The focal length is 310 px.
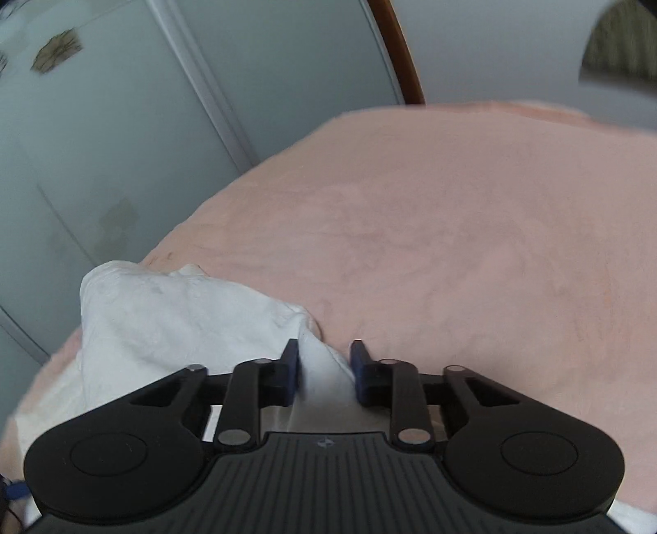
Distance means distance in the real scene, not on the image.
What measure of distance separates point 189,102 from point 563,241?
77.7 cm

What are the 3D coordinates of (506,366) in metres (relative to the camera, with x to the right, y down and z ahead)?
(0.091, 0.045, 0.132)

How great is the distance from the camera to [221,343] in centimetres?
16.6

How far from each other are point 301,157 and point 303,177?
0.297 ft

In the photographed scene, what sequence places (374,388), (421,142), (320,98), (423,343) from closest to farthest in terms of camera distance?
(374,388)
(423,343)
(421,142)
(320,98)

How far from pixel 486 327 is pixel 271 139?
0.779m

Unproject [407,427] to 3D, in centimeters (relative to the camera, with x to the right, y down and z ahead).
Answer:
(1.8, 3.3, 6.0)

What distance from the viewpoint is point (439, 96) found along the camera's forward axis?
1001 mm

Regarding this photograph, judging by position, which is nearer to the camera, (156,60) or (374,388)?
(374,388)

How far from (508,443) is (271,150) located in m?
0.849

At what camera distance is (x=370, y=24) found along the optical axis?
0.836 m

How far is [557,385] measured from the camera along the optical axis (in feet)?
0.366

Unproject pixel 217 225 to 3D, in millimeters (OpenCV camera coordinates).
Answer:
(-137, -66, 364)

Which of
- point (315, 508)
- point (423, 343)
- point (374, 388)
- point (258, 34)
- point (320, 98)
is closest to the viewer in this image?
point (315, 508)

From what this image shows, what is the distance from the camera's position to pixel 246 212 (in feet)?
1.179

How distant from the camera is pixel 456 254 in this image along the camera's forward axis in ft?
0.649

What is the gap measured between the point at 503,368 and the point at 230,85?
0.820 meters

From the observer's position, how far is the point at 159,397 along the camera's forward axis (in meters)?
0.073

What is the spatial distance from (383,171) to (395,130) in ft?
0.455

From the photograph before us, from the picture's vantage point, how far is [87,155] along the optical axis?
0.496 m

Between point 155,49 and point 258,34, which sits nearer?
point 155,49

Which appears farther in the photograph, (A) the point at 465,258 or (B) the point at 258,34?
(B) the point at 258,34

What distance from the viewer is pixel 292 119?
0.792m
